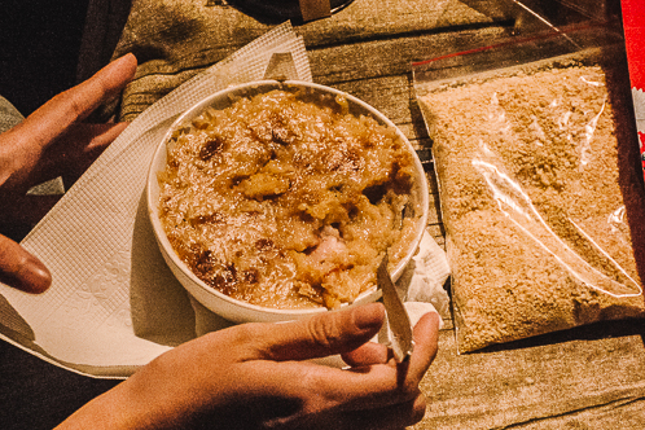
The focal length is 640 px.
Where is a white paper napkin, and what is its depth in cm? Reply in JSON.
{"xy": [118, 245], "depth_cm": 29.7}
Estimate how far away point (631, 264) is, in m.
0.300
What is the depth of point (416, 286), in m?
0.299
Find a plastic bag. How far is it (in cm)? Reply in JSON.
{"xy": [532, 185], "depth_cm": 31.2}
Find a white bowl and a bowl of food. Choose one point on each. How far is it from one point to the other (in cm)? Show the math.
White bowl: at (233, 303), depth ≈ 25.8 cm
Bowl of food: at (285, 200), depth ≈ 28.9 cm
Difference in the image plane ≈ 5.1 cm
Depth difference = 28.9 - 25.8 = 3.1 cm
Straight-line distance = sqrt(difference in the image plane^2 + depth difference^2) = sqrt(5.1^2 + 3.1^2) = 6.0 cm
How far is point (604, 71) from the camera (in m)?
0.320
